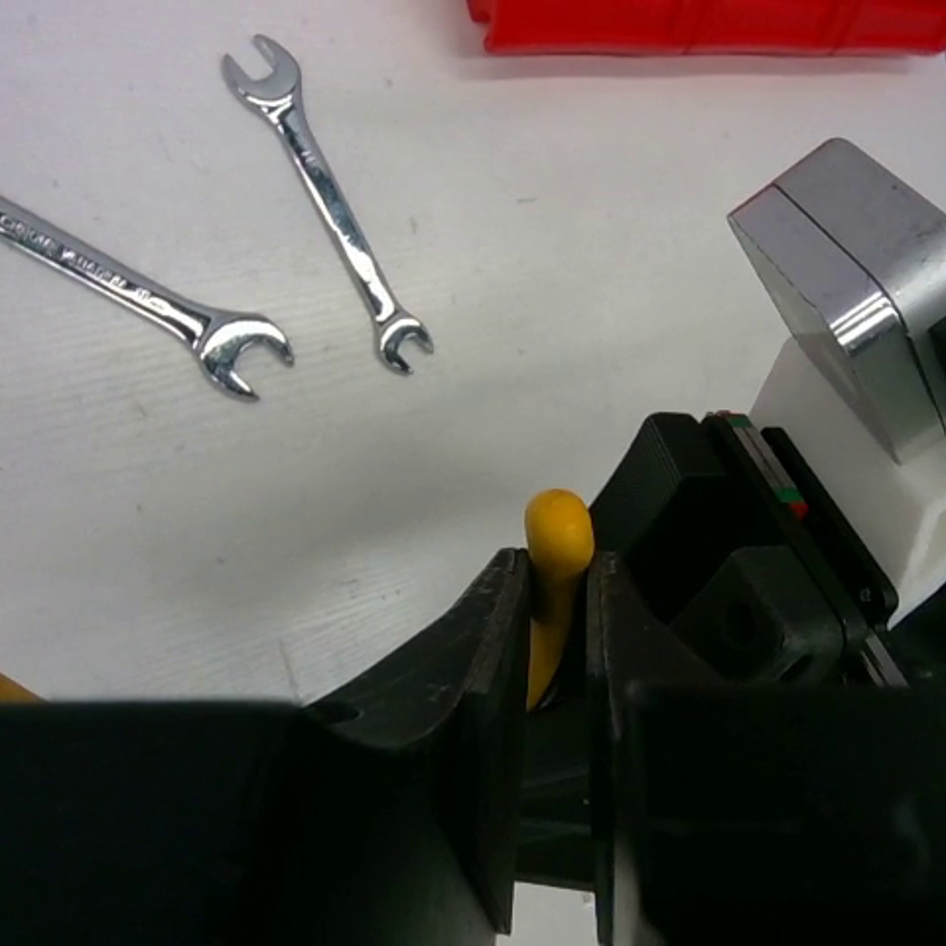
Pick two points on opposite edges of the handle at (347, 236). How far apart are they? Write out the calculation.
Real span ≈ 9.6 cm
Edge pixels: (284, 110), (389, 320)
Span in the image = sqrt((389 - 284)^2 + (320 - 110)^2) = 235 px
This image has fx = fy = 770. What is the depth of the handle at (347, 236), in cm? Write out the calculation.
Depth = focal length * real span / span in the image = 770 * 9.6 / 235 = 31.5 cm
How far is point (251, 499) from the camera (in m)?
0.318
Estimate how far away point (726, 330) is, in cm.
46.6
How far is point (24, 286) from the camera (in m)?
0.275
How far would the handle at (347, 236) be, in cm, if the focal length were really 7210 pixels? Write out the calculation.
Depth = focal length * real span / span in the image = 7210 * 9.6 / 235 = 294.5 cm
